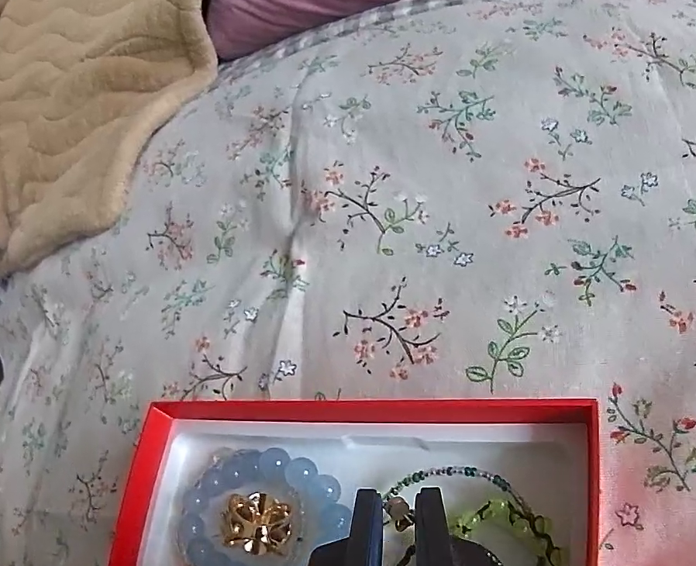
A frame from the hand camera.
Say the depth of the beige blanket at (56,76). (Unit: inches) Number only.
=> 20.6
What depth does the camera see the small gold earring at (401,519) at (inches)? Number only.
=> 5.5
How far off is the spot at pixel (676,381) from whoever took this picture (inches)? Number only.
=> 6.1
For this image, is the spot at pixel (146,563) less than 10 inches away from the camera? (yes/no)
=> yes
Checking: how far is the beige blanket at (56,76) from the spot at pixel (676,381) (inches)? Number only.
=> 28.7
Q: distance between the spot at pixel (596,81) and the small gold earring at (401,519) (inches)? Number only.
=> 10.3
How far is the spot at pixel (140,471) from where the picture was taken (inches)? Number only.
=> 7.1
Which object has the greater depth, the spot at pixel (63,445) or the spot at pixel (458,205)?
=> spot at pixel (63,445)
